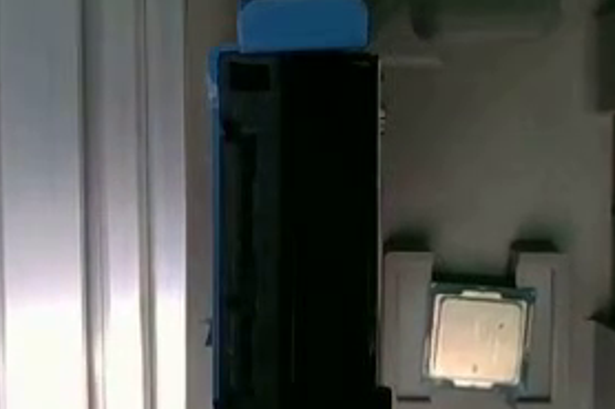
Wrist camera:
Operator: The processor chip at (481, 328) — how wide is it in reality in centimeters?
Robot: 3.4
